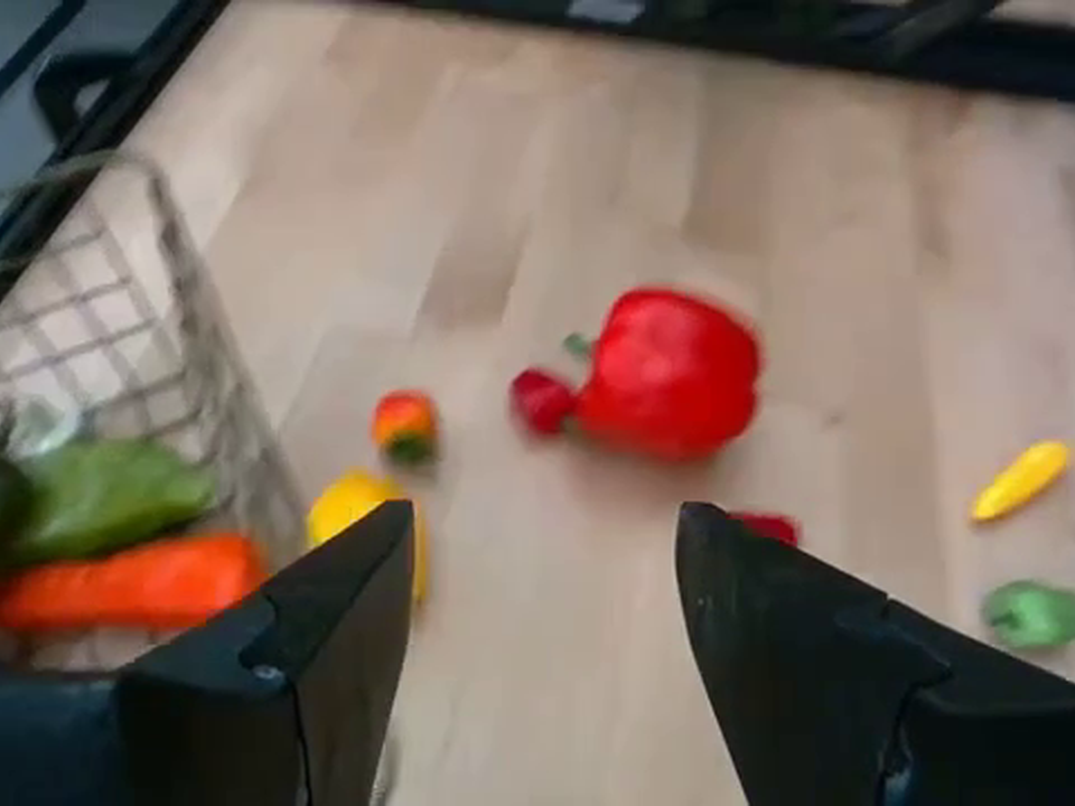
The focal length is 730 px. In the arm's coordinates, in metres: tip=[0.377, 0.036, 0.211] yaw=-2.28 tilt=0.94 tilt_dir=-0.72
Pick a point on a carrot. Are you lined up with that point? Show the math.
Carrot: pixel (166, 583)
Where the gripper would land if it went straight down: (486, 757)
Error right in the image ≈ -0.128 m
Error up in the image ≈ 0.057 m
Image right, in the arm's axes = (cos(yaw), sin(yaw)) = (cos(-2.28), sin(-2.28)) = (-0.651, -0.759)
Image up, in the arm's axes = (-sin(yaw), cos(yaw)) = (0.759, -0.651)
Move = error right × image right + error up × image up = -0.128 × (-0.651, -0.759) + 0.057 × (0.759, -0.651) = (0.127, 0.060) m
New position = tip + move = (0.377, 0.036) + (0.127, 0.060) = (0.504, 0.096) m
Distance to move = √(0.127² + 0.060²) = 0.140 m
Lined up (within 0.02 m)? 0.140 ≥ 0.02, so no
